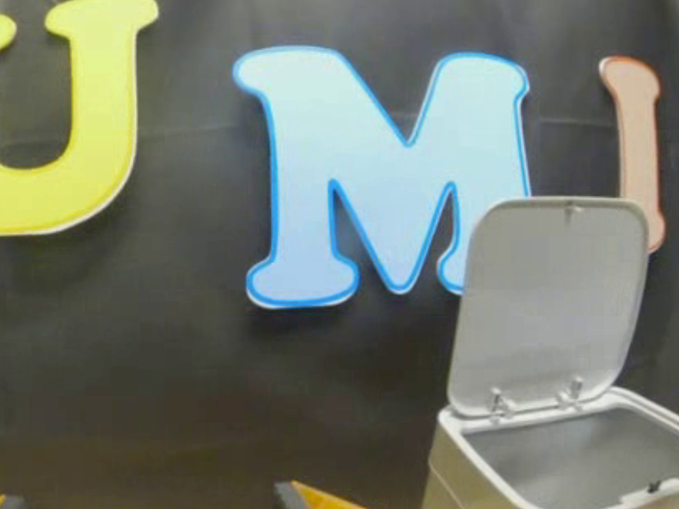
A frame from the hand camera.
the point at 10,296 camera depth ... 527 millimeters
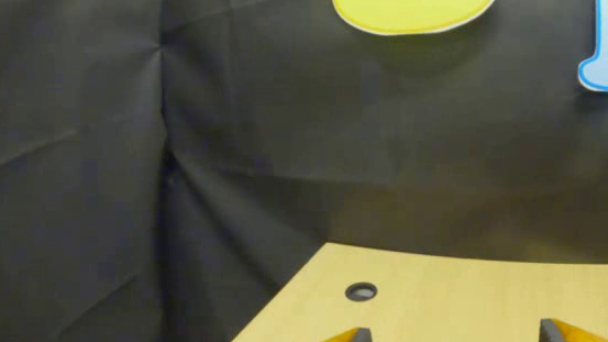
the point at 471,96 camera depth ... 500 millimeters
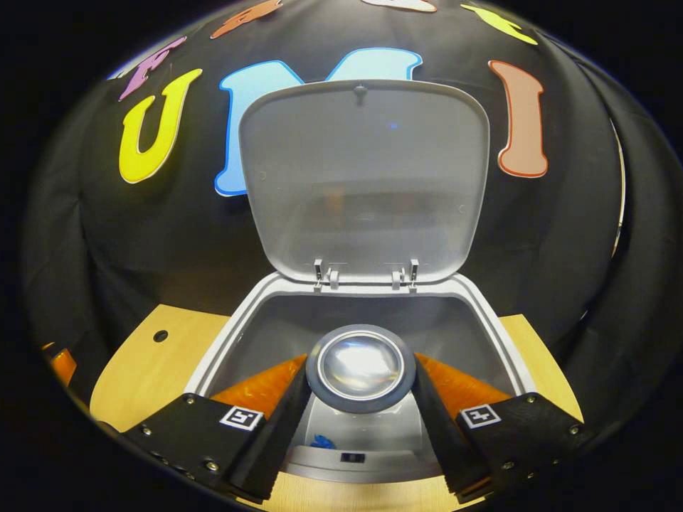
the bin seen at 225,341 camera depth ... 138 millimeters
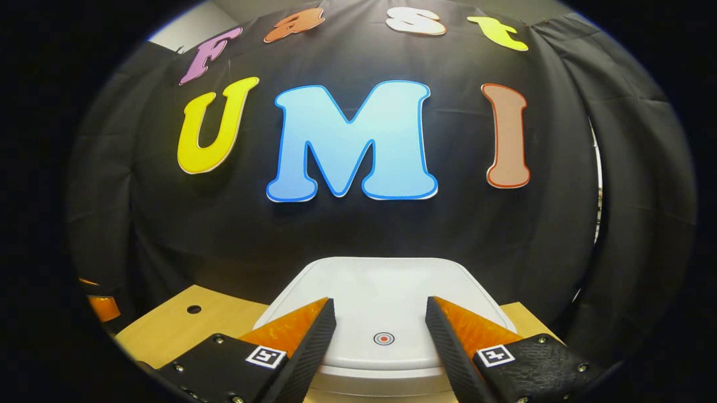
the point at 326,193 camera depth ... 425 millimeters
